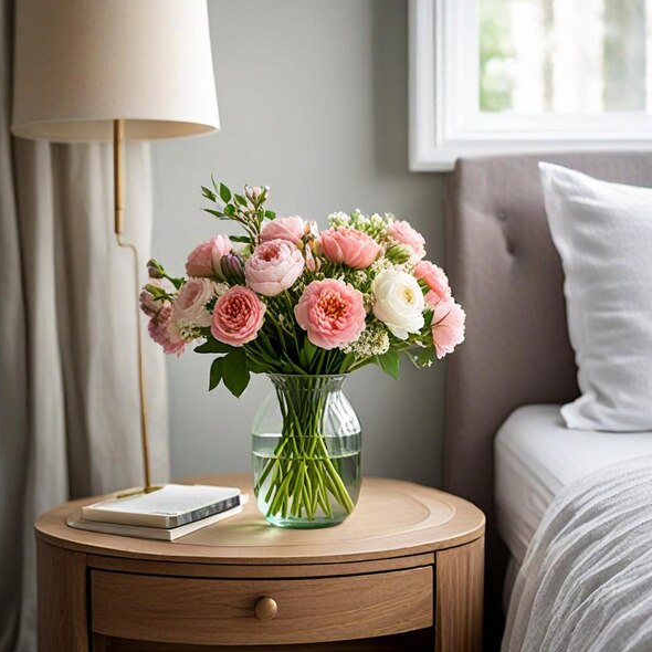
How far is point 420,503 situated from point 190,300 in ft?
1.76

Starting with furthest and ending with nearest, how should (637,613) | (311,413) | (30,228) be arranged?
(30,228) > (311,413) > (637,613)

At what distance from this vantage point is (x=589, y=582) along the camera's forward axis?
1.18 meters

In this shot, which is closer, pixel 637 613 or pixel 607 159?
pixel 637 613

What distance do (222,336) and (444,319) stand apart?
1.02 ft

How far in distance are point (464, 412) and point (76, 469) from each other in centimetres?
78

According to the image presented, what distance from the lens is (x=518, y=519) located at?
172cm

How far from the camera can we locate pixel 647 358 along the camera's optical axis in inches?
68.5

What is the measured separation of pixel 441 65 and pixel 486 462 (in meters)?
0.80

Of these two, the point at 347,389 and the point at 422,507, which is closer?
the point at 422,507

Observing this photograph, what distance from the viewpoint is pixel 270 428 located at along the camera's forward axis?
1.49 meters

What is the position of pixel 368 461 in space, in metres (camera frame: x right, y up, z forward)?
(0.09, -0.28, 2.15)

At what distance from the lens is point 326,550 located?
1390mm

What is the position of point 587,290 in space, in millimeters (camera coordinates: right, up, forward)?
(466, 64, 1830)

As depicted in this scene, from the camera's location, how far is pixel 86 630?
145cm

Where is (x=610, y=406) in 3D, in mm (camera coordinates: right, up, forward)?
(487, -137, 1757)

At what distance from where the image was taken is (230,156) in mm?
2101

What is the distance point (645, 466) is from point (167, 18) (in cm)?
103

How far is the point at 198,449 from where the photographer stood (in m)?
2.15

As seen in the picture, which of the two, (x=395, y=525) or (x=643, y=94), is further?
(x=643, y=94)

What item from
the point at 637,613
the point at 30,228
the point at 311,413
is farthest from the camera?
the point at 30,228

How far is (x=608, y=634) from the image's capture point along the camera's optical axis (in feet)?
3.40

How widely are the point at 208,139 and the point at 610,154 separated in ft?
2.66
